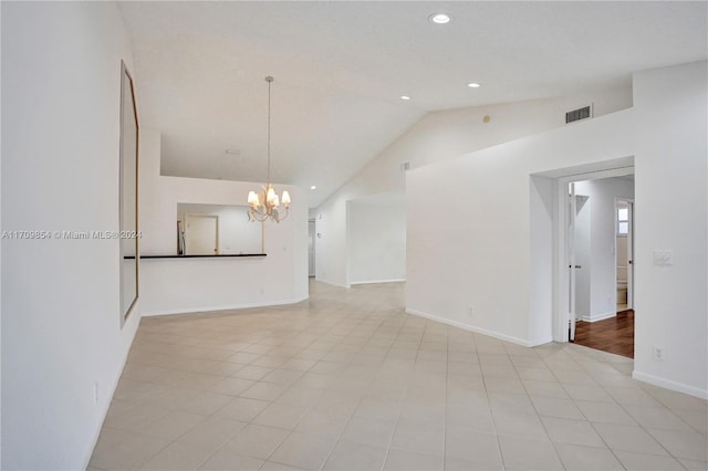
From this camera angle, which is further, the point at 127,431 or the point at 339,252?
the point at 339,252

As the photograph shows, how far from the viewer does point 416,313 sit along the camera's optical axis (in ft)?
20.2

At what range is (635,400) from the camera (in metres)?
2.92

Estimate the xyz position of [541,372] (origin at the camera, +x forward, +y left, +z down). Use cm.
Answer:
(355, -184, 134)

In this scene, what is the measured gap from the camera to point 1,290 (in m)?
1.14

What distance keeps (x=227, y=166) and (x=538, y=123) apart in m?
6.06

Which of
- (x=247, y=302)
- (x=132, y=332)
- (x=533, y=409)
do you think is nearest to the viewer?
(x=533, y=409)

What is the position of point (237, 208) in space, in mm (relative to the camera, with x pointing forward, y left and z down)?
(7176, 2320, -539)

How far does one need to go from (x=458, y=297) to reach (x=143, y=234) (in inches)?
205

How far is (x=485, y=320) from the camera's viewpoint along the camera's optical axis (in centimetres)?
494

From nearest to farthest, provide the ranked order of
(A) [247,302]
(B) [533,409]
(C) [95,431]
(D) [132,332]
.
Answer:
(C) [95,431] → (B) [533,409] → (D) [132,332] → (A) [247,302]

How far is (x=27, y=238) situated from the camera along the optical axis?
1.33 meters

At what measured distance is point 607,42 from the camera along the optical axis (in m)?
2.93

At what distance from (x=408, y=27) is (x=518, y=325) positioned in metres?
3.60

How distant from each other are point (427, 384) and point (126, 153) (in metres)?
3.90

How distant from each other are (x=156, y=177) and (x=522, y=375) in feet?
20.0

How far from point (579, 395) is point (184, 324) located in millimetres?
5054

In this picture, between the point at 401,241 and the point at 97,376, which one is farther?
the point at 401,241

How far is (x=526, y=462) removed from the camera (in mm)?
2096

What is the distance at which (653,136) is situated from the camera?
3281 mm

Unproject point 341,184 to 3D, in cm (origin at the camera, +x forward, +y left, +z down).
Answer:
(956, 34, -136)

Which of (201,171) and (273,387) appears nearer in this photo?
(273,387)

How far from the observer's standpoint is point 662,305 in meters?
3.21
